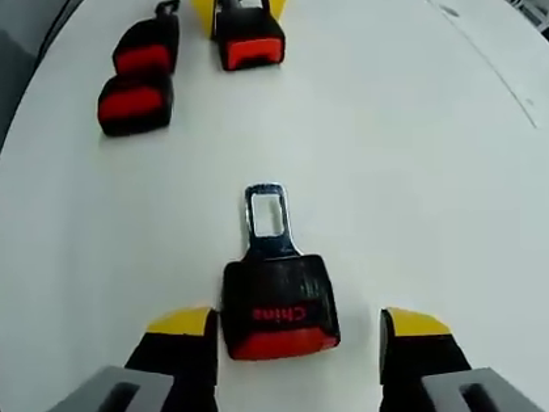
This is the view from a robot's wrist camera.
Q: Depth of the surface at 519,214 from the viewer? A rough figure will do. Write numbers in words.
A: Eighteen centimetres.
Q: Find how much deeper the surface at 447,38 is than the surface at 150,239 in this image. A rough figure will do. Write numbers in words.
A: Fifteen centimetres.
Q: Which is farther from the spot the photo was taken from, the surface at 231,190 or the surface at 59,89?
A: The surface at 59,89.
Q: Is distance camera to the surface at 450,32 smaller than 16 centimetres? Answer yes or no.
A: No.
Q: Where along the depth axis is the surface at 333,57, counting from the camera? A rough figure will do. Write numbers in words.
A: Twenty-four centimetres.
